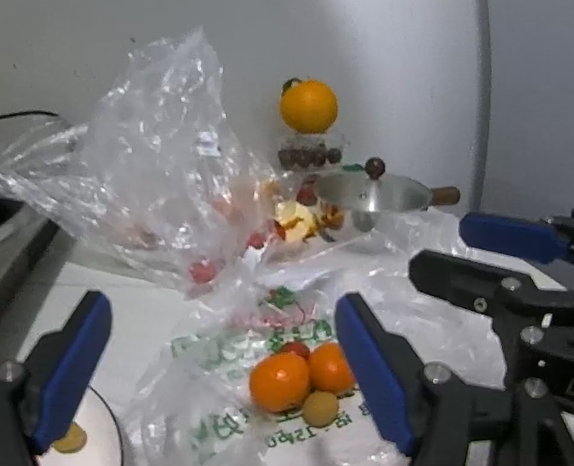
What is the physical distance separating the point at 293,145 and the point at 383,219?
1.006 feet

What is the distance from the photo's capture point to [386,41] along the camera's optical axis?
0.704 meters

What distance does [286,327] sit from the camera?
1.064ft

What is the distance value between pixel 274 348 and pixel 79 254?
1.040 ft

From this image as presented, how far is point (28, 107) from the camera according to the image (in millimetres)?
512

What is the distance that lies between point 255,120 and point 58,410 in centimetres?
66.1

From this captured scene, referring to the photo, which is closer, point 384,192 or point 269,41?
point 384,192

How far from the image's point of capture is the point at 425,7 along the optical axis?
70.3 centimetres

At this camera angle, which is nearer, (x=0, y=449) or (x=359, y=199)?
(x=0, y=449)

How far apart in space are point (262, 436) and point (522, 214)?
2.015 feet

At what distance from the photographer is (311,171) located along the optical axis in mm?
615

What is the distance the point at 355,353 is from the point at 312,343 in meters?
0.223

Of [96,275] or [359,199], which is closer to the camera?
[96,275]

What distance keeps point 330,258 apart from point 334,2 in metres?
0.567

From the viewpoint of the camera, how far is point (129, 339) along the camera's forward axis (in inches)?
12.33

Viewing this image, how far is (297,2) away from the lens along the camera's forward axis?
611mm

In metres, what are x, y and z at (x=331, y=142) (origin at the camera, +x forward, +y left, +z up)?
(0.609, -0.077, 0.150)

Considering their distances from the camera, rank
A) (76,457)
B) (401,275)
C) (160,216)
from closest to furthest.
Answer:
(76,457)
(401,275)
(160,216)

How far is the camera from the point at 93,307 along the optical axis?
0.096m

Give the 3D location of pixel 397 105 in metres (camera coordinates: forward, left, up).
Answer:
(0.771, -0.257, 0.277)

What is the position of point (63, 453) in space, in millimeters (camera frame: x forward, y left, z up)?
(181, 139, -154)

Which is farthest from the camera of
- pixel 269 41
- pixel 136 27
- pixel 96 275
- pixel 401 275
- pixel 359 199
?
pixel 269 41

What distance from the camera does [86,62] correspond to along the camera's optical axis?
524 mm
